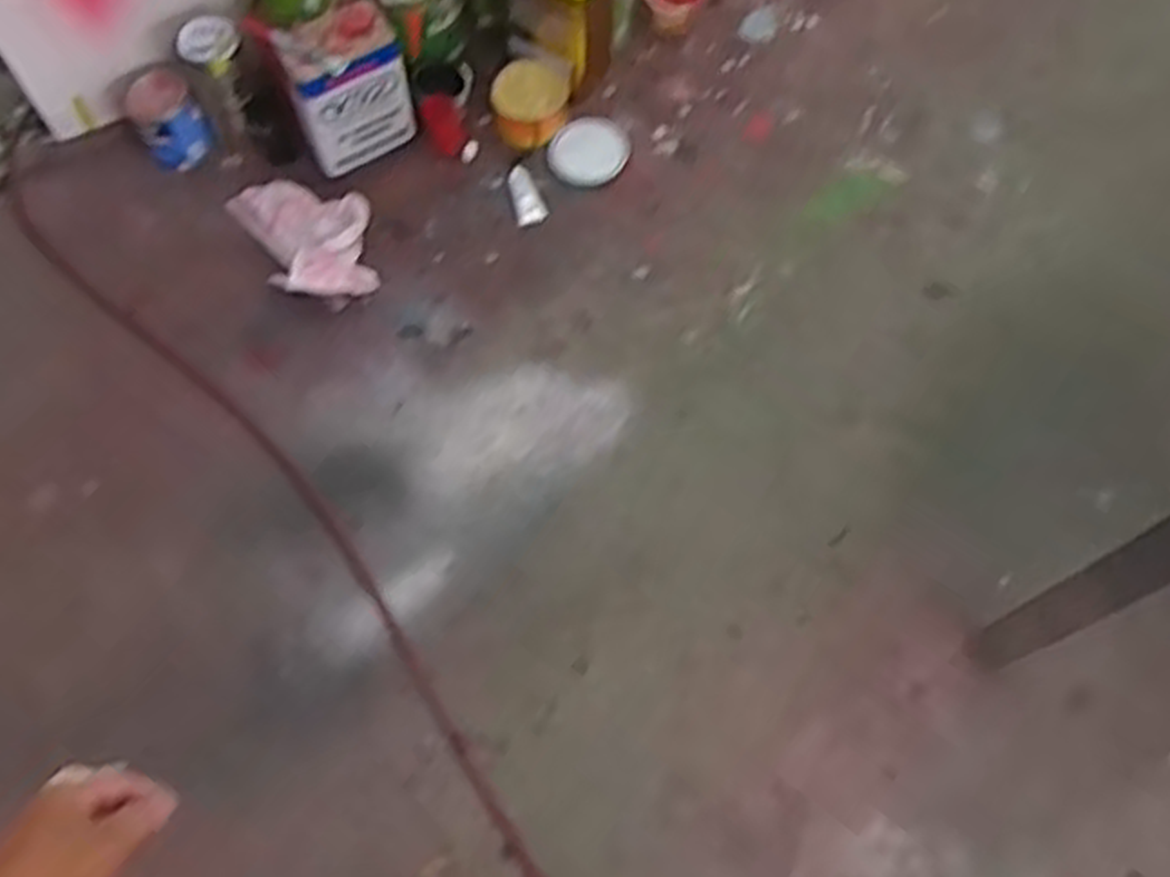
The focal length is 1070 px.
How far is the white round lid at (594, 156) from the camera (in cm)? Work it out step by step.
Opposite edges: (546, 152), (631, 152)
Physical size ≈ 13.5 cm
Size in the image = 631 − 546 = 85 px
Depth = focal length × physical size ÷ size in the image = 1070 × 13.5 ÷ 85 = 169.9 cm
